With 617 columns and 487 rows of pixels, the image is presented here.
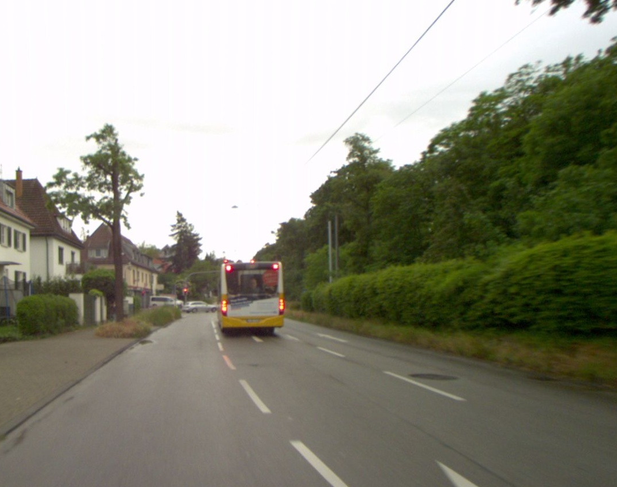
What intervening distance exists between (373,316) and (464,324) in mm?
7987

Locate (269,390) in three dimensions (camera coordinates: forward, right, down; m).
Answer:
(9.16, -0.73, 2.57)

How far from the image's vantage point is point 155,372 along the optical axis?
1141 cm

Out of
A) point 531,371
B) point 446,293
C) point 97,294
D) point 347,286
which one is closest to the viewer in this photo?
point 531,371

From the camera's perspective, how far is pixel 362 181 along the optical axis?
45.5 meters

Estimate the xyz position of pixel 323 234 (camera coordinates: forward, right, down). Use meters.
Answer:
(72.24, 0.94, -1.01)

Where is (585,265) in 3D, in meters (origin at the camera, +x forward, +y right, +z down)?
(11.06, 4.59, 0.49)

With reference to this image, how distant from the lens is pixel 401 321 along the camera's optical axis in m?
21.4

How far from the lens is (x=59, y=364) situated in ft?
38.1

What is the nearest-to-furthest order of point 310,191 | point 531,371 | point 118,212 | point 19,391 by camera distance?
point 19,391 < point 531,371 < point 118,212 < point 310,191

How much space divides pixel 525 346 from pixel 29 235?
32777mm

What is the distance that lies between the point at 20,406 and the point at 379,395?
5.67 metres

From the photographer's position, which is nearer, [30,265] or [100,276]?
[100,276]

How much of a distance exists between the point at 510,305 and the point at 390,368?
3.52 meters

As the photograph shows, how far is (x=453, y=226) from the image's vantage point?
31455mm

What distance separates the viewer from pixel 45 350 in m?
14.4

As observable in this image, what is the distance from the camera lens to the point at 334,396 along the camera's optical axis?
8.63 meters

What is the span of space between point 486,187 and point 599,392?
2375 centimetres

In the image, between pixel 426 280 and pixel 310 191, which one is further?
pixel 310 191

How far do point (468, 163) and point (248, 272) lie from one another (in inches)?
670

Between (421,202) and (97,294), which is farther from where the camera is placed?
(421,202)

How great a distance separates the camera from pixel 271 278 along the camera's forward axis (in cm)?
2174

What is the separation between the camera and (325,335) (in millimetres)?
21833
